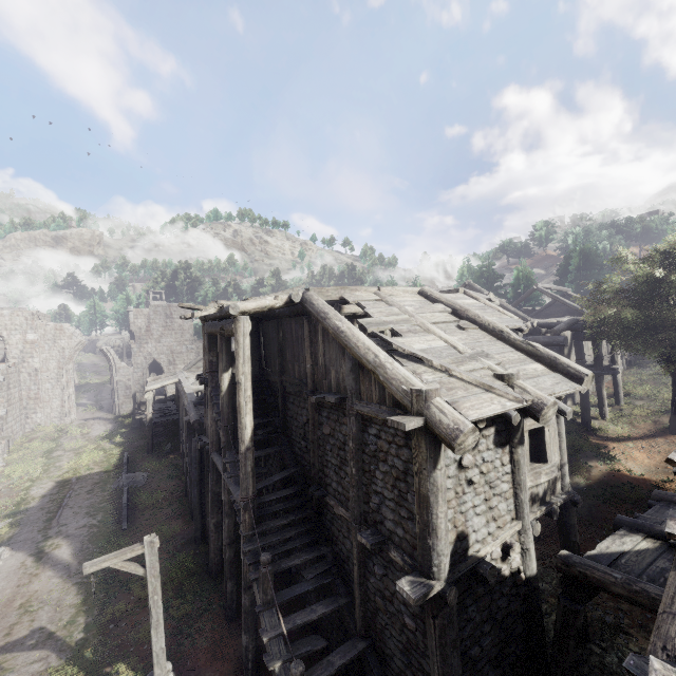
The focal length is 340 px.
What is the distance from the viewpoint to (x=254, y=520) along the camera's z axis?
9070 mm

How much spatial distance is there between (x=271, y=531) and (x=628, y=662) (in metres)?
13.0

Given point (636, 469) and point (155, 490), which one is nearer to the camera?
point (636, 469)

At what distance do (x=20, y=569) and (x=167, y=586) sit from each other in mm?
6701

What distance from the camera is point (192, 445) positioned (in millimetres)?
15859

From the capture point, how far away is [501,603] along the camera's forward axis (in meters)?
6.96

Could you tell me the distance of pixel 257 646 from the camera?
9.62 m

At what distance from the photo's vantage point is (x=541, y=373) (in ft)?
27.6

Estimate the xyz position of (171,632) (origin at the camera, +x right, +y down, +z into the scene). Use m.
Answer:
(-5.55, 9.81, 11.27)

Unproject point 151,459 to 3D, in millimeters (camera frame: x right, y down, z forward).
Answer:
(-12720, 8324, 23062)

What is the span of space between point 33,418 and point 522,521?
38772mm

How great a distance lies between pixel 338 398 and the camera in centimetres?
841

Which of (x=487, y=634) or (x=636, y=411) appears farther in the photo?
(x=636, y=411)

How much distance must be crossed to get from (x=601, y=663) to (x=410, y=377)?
889 centimetres

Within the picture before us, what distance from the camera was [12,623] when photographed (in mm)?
11641

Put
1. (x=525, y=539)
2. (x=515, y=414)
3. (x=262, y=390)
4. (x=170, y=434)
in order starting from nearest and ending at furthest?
(x=515, y=414) → (x=525, y=539) → (x=262, y=390) → (x=170, y=434)

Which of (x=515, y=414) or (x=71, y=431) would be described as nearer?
(x=515, y=414)

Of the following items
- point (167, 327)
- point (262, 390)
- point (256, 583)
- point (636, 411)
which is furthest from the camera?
point (167, 327)

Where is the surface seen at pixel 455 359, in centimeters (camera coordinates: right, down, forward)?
(280, 52, 804)

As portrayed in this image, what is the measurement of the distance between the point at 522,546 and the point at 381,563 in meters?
3.09

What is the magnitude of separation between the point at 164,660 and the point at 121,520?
11215mm

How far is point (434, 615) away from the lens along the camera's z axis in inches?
237

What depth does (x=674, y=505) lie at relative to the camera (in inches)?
331
